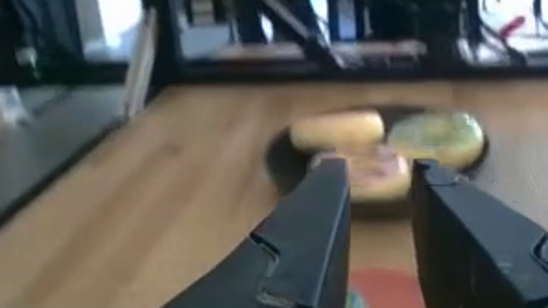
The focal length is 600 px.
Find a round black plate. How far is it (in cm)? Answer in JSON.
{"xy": [288, 163], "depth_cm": 52.6}
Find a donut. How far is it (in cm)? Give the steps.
Position in the image: (440, 137)
Edge pixels: (388, 141), (484, 141)
Size in the image = 484 - 388 = 96 px
Physical size ≈ 8.1 cm
Depth = focal length · physical size / size in the image = 600 · 8.1 / 96 = 50.6 cm
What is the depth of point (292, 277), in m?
0.064
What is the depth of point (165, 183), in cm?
54.4
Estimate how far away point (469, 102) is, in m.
0.687
